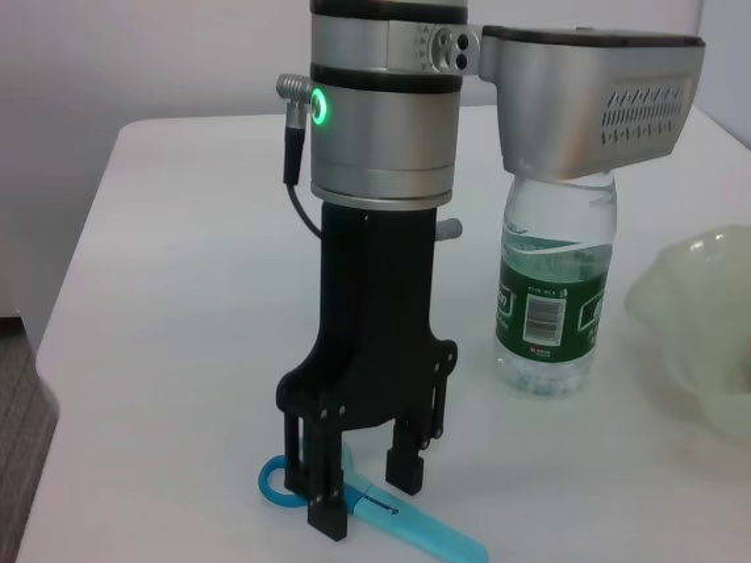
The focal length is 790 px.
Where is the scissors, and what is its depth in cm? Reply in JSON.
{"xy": [370, 503], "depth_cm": 39.1}
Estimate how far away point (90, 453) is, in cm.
42.4
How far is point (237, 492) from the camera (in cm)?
40.4
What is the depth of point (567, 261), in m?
0.412
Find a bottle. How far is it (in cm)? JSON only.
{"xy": [559, 224], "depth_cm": 40.4}
